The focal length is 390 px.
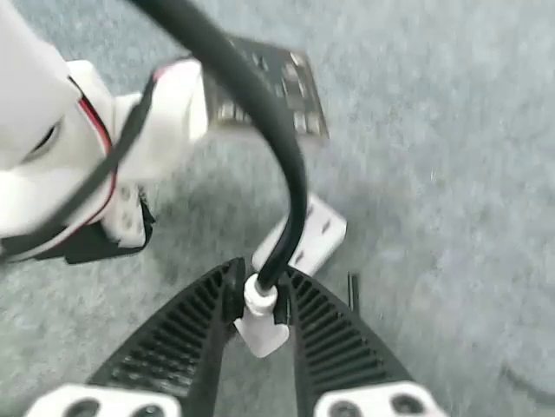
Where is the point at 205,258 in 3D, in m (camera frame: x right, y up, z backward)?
(-0.041, -0.033, -0.242)

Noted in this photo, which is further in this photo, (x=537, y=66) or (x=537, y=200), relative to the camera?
(x=537, y=66)

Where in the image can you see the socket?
[305,232]

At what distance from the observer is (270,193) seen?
25.5cm

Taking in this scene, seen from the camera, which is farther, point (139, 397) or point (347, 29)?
point (347, 29)

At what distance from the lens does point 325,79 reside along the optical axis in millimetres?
289

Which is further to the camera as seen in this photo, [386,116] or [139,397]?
[386,116]

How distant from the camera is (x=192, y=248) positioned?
244 mm

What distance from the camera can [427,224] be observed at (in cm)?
24.5

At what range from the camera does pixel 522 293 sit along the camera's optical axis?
22.8cm

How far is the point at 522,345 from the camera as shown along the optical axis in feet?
0.708

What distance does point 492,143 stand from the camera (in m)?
0.271

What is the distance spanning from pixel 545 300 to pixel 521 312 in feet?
0.059

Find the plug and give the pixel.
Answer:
[259, 328]

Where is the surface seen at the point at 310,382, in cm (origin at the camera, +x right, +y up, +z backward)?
(0.8, -3.8, -8.4)

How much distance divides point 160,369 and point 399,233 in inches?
7.47

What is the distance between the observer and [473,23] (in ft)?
1.026

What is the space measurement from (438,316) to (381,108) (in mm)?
144

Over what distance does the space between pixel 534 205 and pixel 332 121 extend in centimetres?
14.0

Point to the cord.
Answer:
(291, 164)
